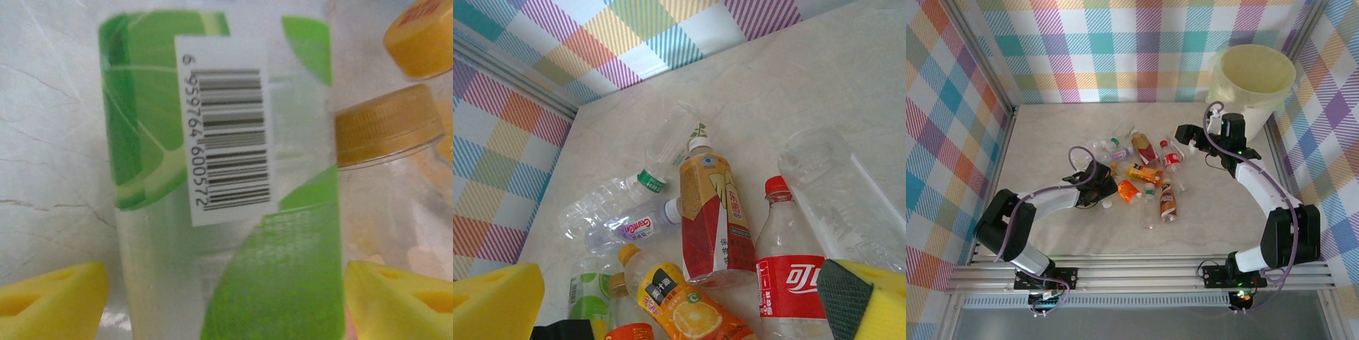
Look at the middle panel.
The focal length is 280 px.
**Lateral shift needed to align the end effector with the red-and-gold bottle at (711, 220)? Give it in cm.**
right 3.3 centimetres

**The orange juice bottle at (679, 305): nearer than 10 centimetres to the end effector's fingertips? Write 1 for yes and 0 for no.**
0

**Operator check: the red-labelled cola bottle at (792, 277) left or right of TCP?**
right

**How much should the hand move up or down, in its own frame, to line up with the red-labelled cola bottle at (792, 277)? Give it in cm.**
down 9.5 centimetres

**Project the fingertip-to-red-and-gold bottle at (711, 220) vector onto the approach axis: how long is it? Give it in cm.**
16.0 centimetres

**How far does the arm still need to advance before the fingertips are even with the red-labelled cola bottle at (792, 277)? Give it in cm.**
8.7 centimetres

